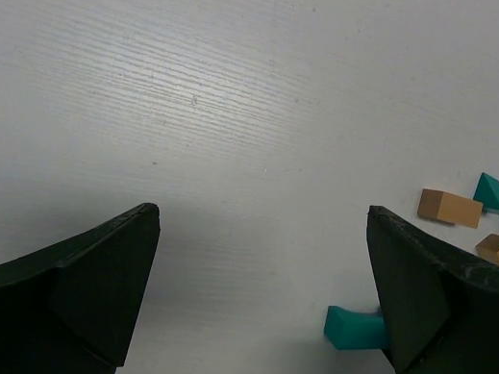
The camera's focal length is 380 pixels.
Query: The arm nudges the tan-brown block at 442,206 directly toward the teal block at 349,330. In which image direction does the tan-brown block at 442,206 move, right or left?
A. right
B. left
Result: B
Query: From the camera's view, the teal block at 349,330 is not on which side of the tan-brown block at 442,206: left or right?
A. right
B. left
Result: A
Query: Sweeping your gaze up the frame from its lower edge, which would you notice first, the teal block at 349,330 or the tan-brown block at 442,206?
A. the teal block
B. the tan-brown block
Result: A
